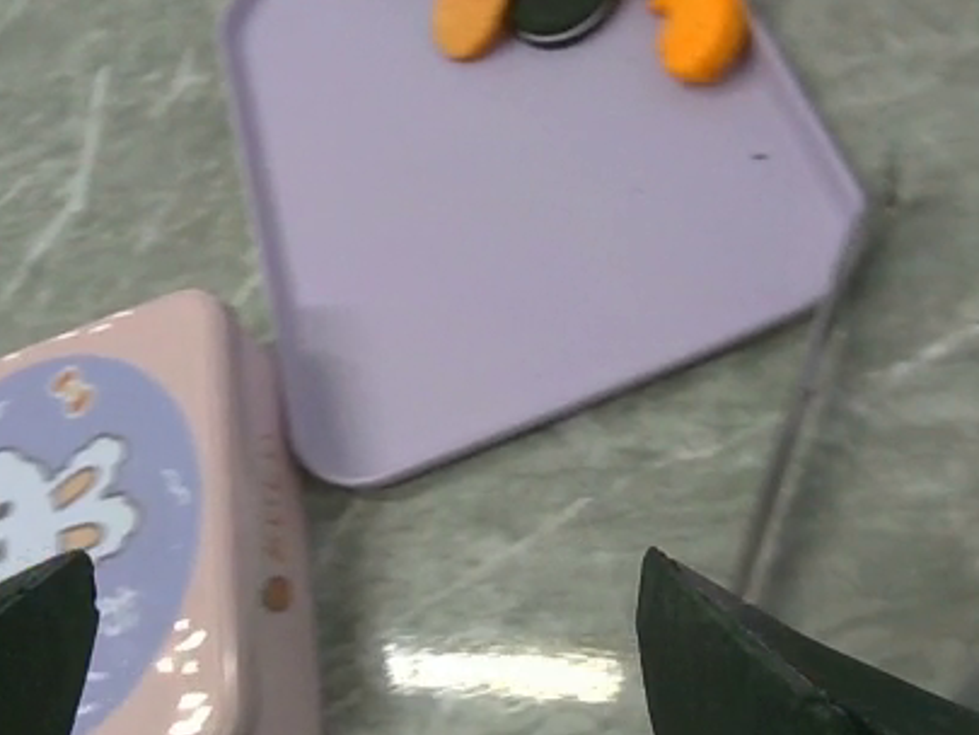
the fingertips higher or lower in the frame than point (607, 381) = Lower.
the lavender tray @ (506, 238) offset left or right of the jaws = Right: 2 inches.
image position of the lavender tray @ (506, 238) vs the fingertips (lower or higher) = Higher.
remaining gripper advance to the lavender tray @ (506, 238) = 9 inches.
